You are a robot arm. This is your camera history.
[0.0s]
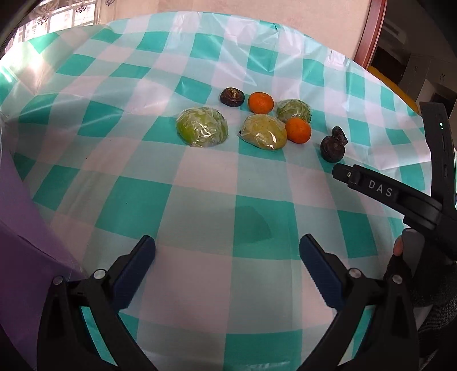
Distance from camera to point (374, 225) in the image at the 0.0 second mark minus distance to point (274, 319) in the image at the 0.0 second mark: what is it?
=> 2.7 inches
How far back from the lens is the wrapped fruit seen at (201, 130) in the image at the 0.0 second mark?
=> 7.0 inches
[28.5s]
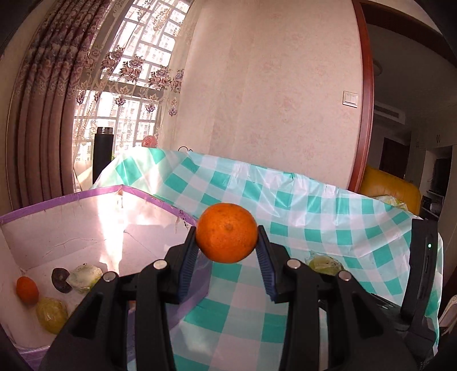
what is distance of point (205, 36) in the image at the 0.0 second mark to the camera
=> 9.5 inches
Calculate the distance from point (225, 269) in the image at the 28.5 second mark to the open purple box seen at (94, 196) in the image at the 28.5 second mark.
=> 11.7 inches
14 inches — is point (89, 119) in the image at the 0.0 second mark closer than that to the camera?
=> Yes
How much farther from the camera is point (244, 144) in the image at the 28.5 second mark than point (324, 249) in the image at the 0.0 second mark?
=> 39.9 inches
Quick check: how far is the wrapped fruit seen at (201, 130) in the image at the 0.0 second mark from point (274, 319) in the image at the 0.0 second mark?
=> 7.2 inches
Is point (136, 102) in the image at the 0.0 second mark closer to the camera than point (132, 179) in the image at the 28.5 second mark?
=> Yes
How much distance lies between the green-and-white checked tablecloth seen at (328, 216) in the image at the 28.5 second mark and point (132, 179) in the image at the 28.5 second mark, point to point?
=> 23.3 inches
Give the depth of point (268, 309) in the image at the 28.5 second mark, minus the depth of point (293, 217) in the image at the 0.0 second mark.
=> 3.2 inches
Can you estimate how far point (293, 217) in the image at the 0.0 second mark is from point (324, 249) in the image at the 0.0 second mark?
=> 1.7 inches
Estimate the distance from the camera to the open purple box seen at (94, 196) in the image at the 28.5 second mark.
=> 10.7 inches
